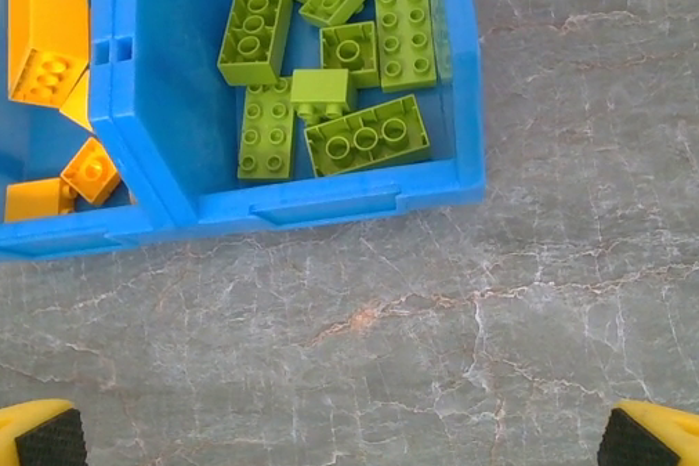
If the orange legos @ (47,6) were dragged vertically to the bottom of the photo, would the bottom-right quarter contain it? Format: JSON
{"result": "no"}
Would turning the camera right swing it away from or toward the orange legos @ (47,6)? Format: JSON
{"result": "away from"}
